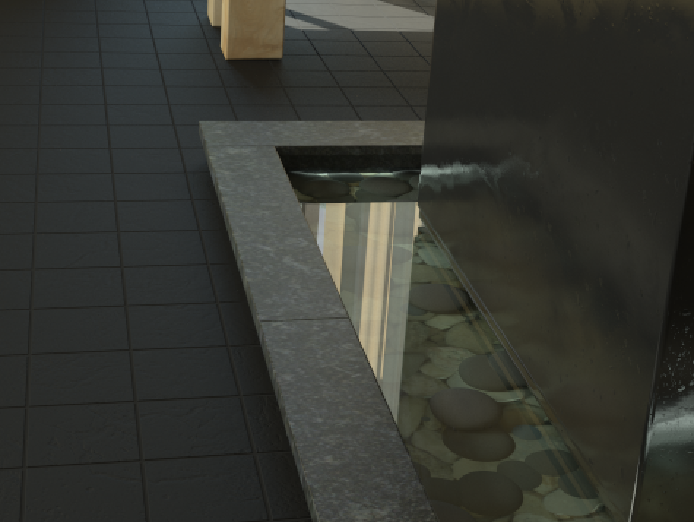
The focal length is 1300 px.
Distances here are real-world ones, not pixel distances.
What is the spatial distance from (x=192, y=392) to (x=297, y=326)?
0.19m

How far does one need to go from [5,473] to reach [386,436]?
51 cm

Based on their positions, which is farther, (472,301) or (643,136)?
(472,301)

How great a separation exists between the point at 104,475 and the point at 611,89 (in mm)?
845

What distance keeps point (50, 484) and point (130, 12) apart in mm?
2522

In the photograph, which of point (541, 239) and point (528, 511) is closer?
point (528, 511)

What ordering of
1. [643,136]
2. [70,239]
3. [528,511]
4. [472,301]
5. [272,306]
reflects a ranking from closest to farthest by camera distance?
1. [643,136]
2. [528,511]
3. [272,306]
4. [472,301]
5. [70,239]

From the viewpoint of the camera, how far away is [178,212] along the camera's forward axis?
8.54 ft

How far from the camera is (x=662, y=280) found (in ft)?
5.04

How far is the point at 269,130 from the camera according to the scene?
2849 mm

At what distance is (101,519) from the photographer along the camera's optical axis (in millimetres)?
1691

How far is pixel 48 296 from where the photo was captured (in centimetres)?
224

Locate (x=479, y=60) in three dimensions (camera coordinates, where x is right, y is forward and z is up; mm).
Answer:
(226, 2181, 341)

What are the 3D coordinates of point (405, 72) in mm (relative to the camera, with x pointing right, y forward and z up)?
(165, 3625, 532)

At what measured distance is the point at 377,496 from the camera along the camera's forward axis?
163 centimetres

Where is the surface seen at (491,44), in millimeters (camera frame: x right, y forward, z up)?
(239, 2117, 358)

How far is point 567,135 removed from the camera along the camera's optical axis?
181cm

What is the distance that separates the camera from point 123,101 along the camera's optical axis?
10.5 ft

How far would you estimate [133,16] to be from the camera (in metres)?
3.97

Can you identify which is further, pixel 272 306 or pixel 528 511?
pixel 272 306

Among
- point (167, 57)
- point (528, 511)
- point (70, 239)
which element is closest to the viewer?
point (528, 511)

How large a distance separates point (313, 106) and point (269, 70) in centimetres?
31

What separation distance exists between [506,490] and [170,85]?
1882 mm
